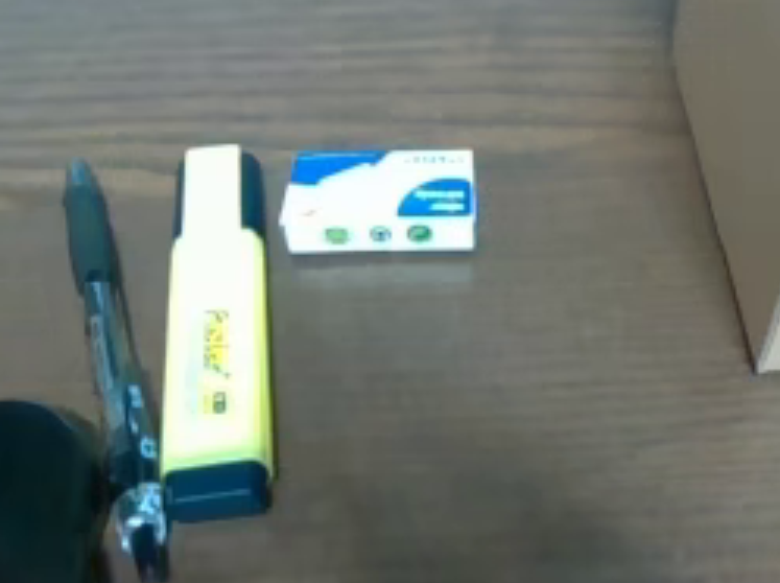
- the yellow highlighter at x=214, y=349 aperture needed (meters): 0.025
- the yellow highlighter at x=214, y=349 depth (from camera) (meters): 0.249
